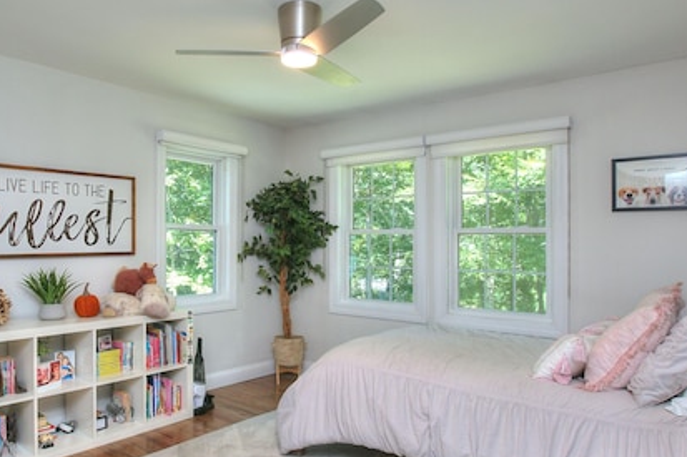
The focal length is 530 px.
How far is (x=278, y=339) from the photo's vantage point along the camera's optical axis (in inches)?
180

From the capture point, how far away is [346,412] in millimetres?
2807

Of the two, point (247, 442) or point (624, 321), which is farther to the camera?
point (247, 442)

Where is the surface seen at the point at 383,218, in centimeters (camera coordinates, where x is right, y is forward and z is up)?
(34, 475, 8)

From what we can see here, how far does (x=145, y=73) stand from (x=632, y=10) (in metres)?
2.80

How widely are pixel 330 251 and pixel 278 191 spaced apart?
0.73 m

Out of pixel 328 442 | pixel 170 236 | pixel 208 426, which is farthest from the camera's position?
pixel 170 236

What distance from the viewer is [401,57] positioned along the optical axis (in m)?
3.34

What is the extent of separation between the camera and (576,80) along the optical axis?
3.84 m

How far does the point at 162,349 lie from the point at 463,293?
238 cm

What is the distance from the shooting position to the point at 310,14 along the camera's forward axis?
254 centimetres

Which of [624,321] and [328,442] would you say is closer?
[624,321]

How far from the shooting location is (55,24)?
8.79ft

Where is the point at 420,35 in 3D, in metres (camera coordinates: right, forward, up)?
(0.40, 3.02, 1.04)

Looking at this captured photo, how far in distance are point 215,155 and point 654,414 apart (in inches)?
141

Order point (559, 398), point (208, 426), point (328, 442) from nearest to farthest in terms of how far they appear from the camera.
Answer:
point (559, 398), point (328, 442), point (208, 426)

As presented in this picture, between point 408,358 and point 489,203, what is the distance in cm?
183

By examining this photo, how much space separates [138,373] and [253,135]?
2454 mm

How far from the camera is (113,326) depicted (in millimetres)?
3168

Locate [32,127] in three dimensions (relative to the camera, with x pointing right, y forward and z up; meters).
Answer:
(-2.00, 3.23, 0.65)

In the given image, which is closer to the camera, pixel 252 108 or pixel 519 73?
pixel 519 73

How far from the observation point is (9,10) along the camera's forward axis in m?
2.52

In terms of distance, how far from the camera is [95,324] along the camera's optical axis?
3.07 meters
